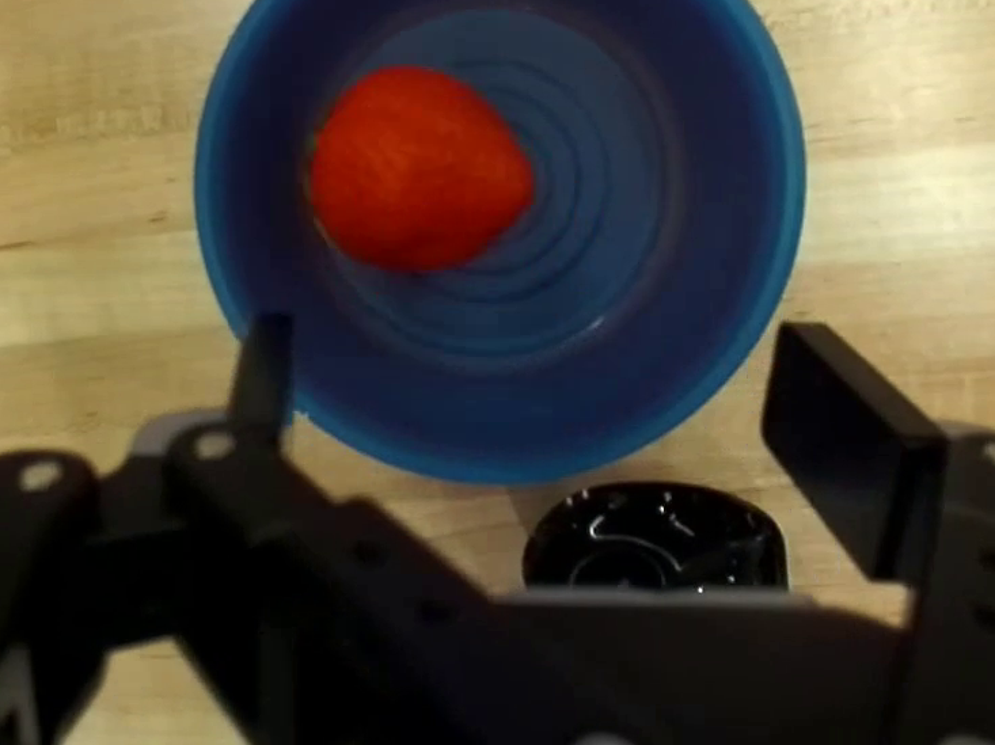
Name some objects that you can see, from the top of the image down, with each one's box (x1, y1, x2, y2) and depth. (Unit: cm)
- red strawberry: [308, 66, 533, 271]; 21.2 cm
- black glossy object: [523, 483, 787, 590]; 23.9 cm

